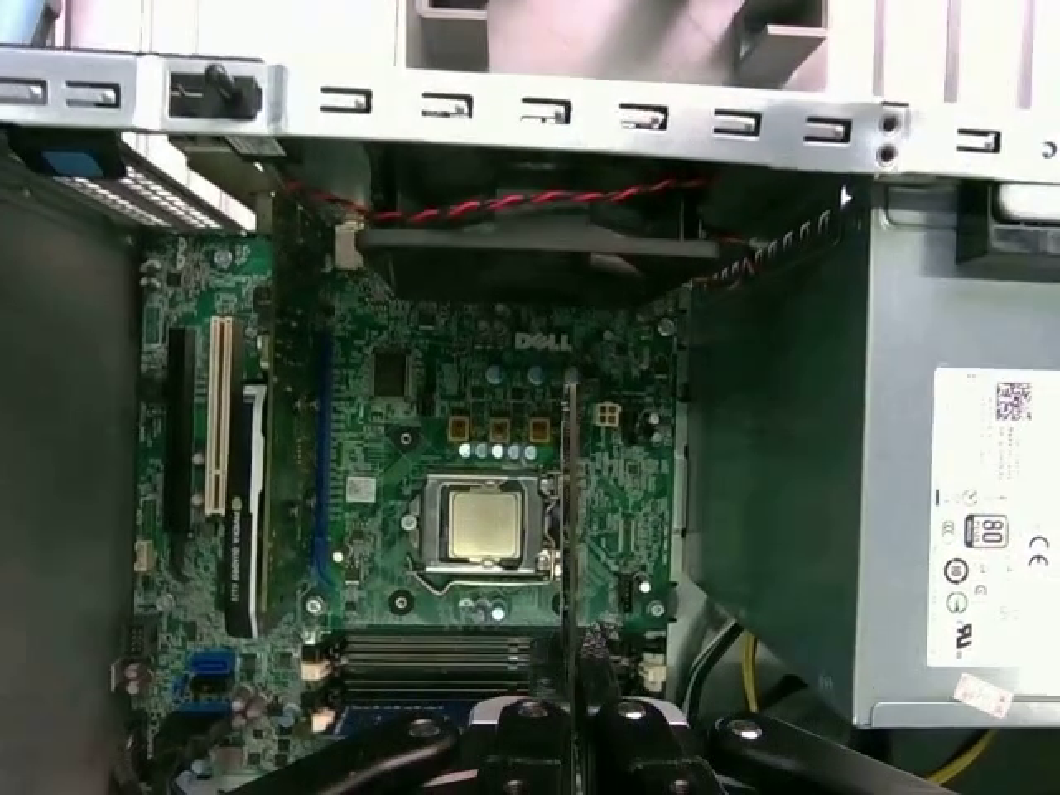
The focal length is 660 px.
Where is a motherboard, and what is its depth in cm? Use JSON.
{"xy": [351, 489], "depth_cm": 30.0}
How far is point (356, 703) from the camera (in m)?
0.292
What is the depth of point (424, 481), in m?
0.300
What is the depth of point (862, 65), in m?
0.325
